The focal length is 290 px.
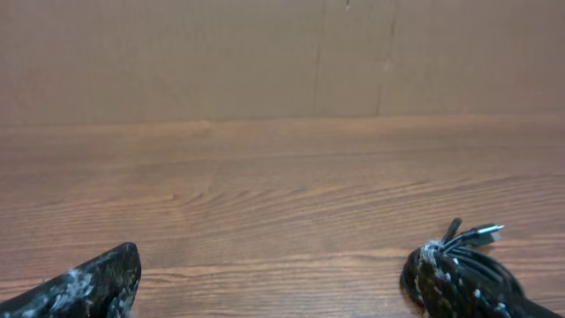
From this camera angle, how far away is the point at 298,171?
0.452 meters

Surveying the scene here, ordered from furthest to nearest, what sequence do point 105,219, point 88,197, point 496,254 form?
point 88,197, point 105,219, point 496,254

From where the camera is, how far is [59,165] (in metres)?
0.458

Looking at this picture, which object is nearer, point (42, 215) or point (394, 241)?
point (394, 241)

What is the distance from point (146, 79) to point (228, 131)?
0.188 meters

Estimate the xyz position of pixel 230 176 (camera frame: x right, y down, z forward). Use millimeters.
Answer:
(-80, 25, 437)

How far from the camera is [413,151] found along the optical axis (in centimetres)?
51.1

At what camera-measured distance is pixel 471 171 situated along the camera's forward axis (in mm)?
459

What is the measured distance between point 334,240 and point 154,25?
0.484 m

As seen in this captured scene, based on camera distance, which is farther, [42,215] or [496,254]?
[42,215]

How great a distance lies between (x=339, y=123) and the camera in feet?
2.016

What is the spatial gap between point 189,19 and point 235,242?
0.415 m

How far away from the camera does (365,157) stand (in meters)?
0.490

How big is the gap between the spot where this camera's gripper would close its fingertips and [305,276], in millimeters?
212

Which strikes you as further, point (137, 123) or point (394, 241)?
point (137, 123)

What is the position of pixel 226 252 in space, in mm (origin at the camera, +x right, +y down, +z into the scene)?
(-62, 101, 313)

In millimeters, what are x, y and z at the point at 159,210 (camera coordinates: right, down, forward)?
(-160, 66, 369)

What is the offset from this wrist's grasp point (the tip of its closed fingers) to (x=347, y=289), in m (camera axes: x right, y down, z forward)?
(0.063, 0.091, 0.181)

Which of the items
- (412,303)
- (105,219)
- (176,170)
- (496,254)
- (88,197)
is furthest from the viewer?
(176,170)

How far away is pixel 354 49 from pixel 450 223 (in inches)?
15.08

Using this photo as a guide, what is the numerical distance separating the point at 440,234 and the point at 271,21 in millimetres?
452

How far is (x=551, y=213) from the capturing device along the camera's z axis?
0.375 meters

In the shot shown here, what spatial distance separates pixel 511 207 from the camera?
1.262ft

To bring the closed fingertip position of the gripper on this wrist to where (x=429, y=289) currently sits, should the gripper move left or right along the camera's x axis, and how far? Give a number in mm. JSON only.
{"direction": "right", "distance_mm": 47}

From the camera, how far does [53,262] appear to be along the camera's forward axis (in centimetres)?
29.7

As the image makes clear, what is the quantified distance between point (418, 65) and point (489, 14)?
165 mm

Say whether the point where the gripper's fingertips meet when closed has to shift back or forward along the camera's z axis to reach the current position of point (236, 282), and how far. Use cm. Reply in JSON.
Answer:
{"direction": "forward", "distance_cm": 18.6}
